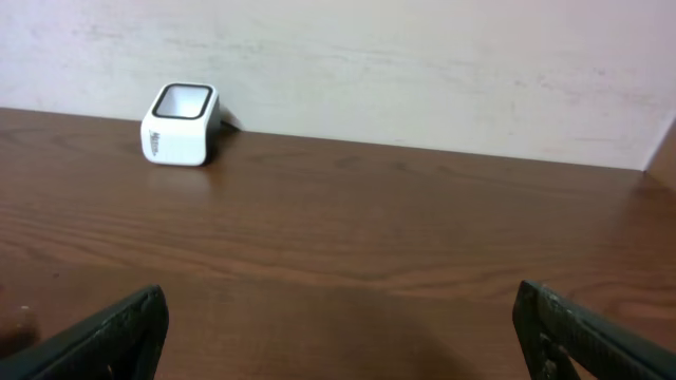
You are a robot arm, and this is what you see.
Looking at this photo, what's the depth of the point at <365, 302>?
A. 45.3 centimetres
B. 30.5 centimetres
B
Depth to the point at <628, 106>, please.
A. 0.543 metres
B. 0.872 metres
A
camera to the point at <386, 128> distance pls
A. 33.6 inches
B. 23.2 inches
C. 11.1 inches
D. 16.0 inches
B
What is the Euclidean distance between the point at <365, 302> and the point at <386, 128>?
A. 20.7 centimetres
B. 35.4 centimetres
B
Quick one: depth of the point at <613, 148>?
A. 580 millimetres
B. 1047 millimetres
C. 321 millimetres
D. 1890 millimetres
A
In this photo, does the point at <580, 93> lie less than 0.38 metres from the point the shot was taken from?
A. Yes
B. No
B
